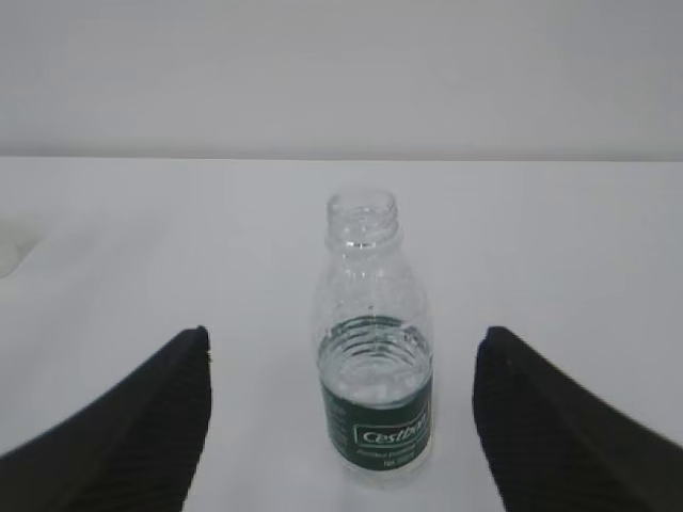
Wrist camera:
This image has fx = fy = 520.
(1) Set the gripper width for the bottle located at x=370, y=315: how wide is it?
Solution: 5.6 cm, roughly.
